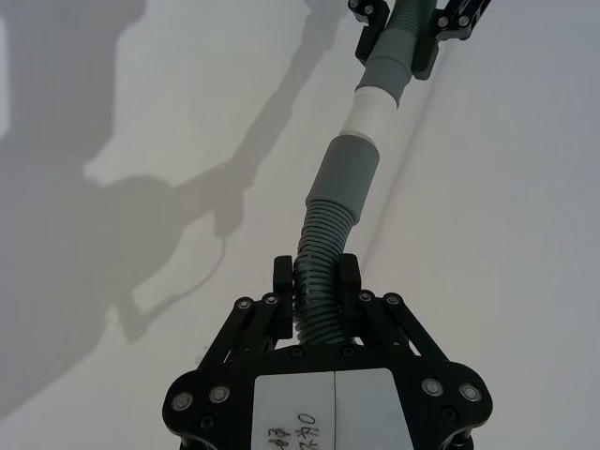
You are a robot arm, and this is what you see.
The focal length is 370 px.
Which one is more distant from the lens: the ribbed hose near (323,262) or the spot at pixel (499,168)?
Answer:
My answer is the spot at pixel (499,168).
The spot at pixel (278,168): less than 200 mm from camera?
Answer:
No.
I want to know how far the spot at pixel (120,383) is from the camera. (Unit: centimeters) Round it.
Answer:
Around 22 cm.
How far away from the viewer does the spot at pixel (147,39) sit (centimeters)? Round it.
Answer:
I'd estimate 17 cm.
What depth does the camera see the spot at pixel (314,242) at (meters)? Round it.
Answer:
Close to 0.16 m.
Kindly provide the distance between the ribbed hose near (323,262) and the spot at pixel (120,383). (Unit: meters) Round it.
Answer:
roughly 0.15 m
